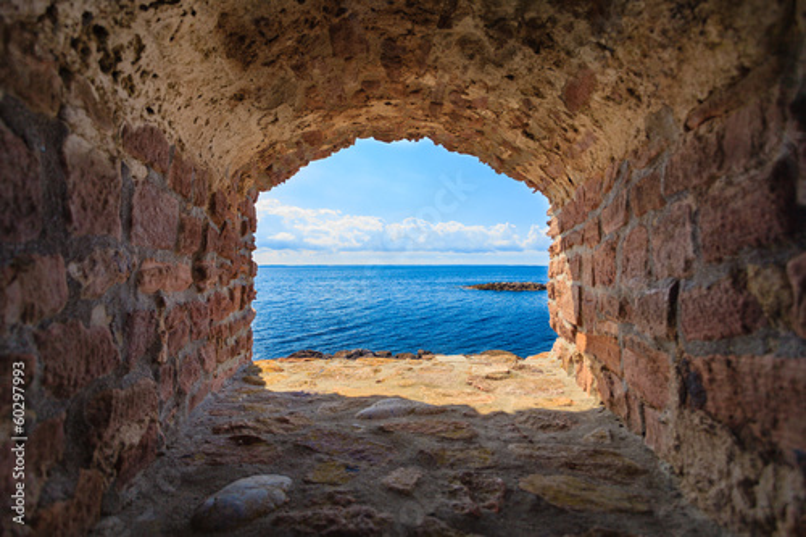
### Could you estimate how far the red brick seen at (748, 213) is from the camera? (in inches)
Approximately 28.6 inches

